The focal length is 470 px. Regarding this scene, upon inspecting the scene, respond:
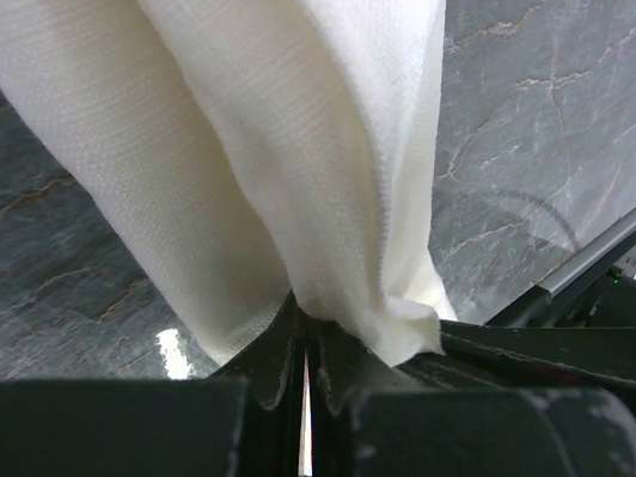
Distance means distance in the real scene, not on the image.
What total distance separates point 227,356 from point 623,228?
1.222ft

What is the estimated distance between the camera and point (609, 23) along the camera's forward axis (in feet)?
0.714

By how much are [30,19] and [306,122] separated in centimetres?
4.9

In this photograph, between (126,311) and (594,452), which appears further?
(126,311)

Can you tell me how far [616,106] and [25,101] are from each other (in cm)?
29.4

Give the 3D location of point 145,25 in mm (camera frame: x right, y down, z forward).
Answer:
(-32, -40, 87)

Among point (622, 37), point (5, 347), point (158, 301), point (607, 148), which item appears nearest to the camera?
point (5, 347)

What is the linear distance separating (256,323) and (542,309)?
24.8cm

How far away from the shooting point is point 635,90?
0.904ft

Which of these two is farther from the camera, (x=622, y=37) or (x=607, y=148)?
(x=607, y=148)

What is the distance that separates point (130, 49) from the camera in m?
0.087

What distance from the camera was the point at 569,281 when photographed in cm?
33.6

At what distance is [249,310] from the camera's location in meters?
0.136

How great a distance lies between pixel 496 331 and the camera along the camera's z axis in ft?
0.379

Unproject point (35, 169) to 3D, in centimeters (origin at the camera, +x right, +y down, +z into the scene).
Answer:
(-5.5, -1.3, 8.9)

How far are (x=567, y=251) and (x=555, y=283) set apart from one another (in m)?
0.024

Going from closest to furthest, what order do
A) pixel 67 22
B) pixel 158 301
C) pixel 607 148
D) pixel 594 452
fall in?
pixel 594 452
pixel 67 22
pixel 158 301
pixel 607 148

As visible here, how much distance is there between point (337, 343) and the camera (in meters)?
0.100

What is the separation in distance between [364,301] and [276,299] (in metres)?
0.039

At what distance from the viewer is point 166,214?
0.348 feet

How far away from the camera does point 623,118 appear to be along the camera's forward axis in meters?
0.282

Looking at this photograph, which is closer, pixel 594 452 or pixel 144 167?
pixel 594 452

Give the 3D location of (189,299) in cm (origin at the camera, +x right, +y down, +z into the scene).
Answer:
(-3.3, 1.6, 12.1)
